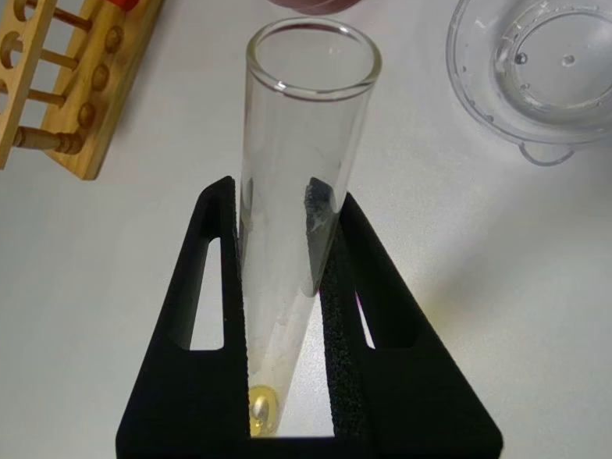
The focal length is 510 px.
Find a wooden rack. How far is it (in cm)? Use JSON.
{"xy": [97, 64], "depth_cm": 36.2}
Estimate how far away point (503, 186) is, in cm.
23.6
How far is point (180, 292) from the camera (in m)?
0.096
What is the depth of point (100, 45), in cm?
36.0
